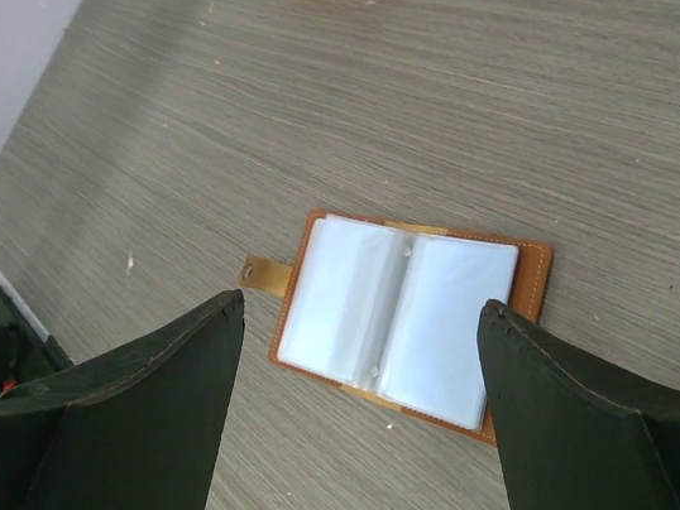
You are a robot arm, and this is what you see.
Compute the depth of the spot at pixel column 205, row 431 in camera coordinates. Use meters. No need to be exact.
Measured from the camera, the spot at pixel column 205, row 431 is 0.12 meters away.
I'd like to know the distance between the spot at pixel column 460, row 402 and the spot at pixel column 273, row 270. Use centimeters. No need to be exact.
The estimated distance from the spot at pixel column 273, row 270 to the spot at pixel column 460, row 402 is 15 centimeters.
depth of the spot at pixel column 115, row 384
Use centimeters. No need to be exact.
The spot at pixel column 115, row 384 has a depth from the camera of 8 centimeters.
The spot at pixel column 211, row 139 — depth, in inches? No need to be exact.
The camera sees the spot at pixel column 211, row 139 at a depth of 16 inches.
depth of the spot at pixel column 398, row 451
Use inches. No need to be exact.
The range from the camera to the spot at pixel column 398, row 451 is 10 inches.
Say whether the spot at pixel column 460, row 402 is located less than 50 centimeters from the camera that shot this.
yep
